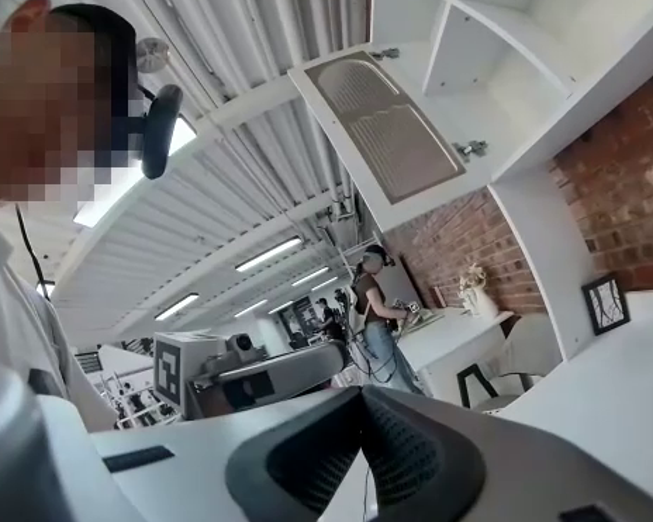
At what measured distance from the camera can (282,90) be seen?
143.9 centimetres

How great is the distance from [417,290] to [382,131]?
7.424 ft

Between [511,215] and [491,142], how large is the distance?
0.207 m

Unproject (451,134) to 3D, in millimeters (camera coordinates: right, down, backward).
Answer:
(299, -330, -447)

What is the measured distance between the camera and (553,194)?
37.6 cm

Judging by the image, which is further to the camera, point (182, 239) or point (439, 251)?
point (182, 239)

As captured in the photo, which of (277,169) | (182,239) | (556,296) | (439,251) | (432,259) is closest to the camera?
(556,296)

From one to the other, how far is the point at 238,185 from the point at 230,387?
2712 mm

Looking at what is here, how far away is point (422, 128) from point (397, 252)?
7.612 ft

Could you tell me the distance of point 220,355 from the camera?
0.589ft

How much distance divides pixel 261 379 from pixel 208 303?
470.2 centimetres

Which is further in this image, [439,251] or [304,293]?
[304,293]

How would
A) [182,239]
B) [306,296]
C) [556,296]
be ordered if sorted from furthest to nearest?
[306,296]
[182,239]
[556,296]

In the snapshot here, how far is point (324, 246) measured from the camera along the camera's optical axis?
3.982m

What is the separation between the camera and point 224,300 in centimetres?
407.2

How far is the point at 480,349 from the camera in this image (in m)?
0.823

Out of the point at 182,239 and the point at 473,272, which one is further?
the point at 182,239

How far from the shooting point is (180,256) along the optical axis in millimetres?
3192

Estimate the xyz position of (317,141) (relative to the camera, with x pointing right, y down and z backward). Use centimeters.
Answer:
(-10.4, -107.1, -182.9)

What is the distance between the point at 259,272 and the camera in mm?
4080

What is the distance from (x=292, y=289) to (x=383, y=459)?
405.4cm

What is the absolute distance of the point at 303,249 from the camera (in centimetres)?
401.1

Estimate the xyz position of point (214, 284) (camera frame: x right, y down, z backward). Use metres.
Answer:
(-2.140, 0.420, -3.931)
